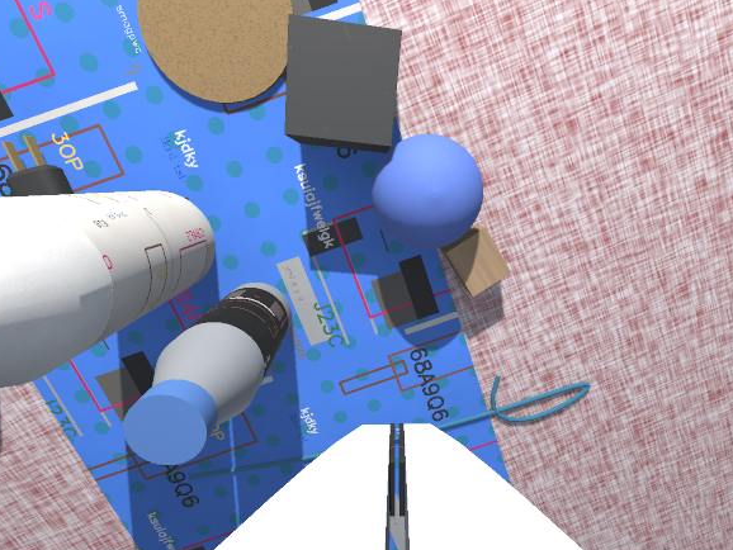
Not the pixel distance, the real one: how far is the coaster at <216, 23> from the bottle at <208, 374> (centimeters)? 20.7 centimetres
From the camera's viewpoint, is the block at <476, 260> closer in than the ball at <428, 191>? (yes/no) No
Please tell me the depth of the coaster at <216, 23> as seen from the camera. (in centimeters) 26.8 centimetres
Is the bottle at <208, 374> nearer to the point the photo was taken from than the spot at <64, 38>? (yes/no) Yes
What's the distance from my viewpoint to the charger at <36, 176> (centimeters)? 27.2 centimetres
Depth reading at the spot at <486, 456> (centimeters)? 33.5 centimetres
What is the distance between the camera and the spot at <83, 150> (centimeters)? 28.7 centimetres
